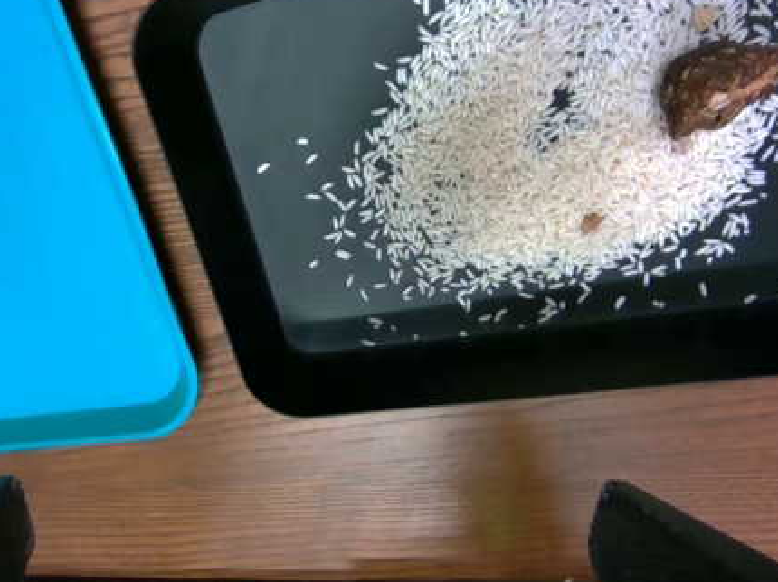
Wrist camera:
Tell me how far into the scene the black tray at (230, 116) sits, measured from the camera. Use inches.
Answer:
Approx. 10.1 inches.
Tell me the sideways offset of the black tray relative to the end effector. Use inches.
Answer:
1.4 inches left.
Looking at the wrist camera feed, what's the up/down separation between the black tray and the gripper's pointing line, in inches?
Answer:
1.4 inches up.
